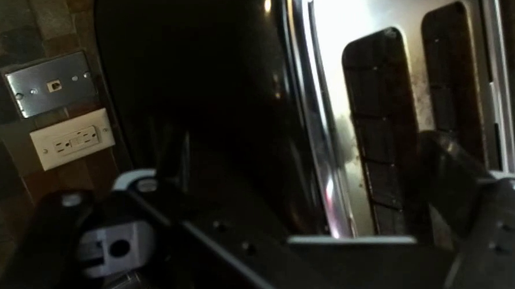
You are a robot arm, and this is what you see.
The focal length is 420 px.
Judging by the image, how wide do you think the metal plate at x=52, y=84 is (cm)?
Around 7.4 cm, I'd say.
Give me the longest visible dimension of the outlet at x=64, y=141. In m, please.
around 0.119 m
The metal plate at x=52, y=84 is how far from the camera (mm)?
About 637 mm.
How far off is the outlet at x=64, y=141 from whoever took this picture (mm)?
Approximately 681 mm.
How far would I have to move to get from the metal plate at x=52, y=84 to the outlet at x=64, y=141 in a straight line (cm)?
roughly 10.1 cm
